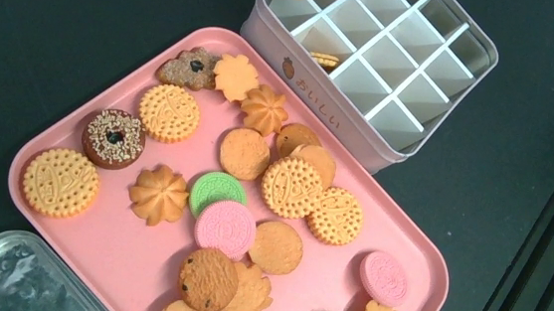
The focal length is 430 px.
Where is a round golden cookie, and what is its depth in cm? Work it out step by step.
Pixel: (61, 184)
Edges: (22, 183), (98, 183)
Span in pixels = 98 − 22 = 76 px
Real span ≈ 4.8 cm
Depth = focal length × real span / span in pixels = 430 × 4.8 / 76 = 27.2 cm
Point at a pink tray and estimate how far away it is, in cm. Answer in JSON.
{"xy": [124, 255], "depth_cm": 29.9}
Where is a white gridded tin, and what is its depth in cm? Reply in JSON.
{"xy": [391, 23], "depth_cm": 38.5}
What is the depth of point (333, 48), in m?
0.369
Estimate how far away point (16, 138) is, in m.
0.304
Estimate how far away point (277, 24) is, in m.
0.340
